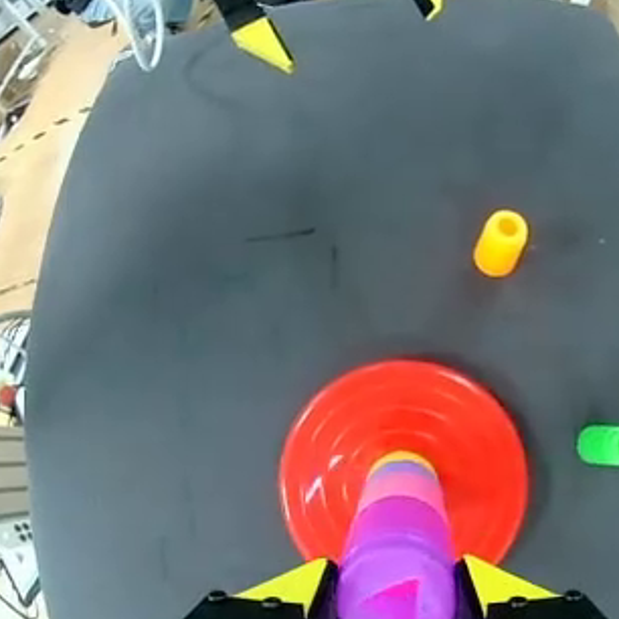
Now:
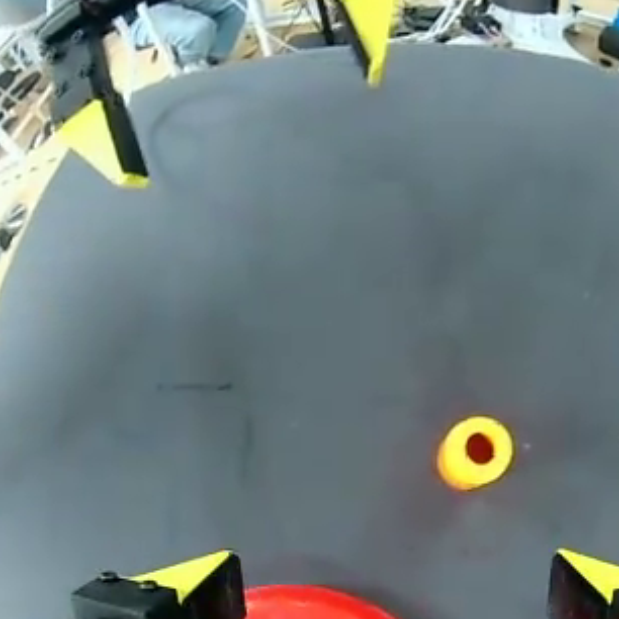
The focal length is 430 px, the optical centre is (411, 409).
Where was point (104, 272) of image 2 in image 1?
[173, 174]
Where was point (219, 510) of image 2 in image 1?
[314, 317]
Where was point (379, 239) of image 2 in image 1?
[410, 125]
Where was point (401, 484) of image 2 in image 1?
[454, 275]
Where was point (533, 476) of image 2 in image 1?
[544, 265]
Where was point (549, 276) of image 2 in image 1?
[533, 142]
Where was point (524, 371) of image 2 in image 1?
[526, 200]
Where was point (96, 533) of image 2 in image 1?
[192, 371]
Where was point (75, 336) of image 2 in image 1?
[153, 226]
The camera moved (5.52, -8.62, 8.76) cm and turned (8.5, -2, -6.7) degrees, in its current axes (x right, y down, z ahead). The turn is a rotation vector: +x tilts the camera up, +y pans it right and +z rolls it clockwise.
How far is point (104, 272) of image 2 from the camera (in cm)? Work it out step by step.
In image 1: (173, 174)
Lens distortion: too large to triangulate
Estimated depth ≈ 26.2 cm
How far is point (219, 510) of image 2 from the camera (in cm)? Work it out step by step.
In image 1: (314, 317)
Lens distortion: too large to triangulate
Estimated depth ≈ 22.3 cm
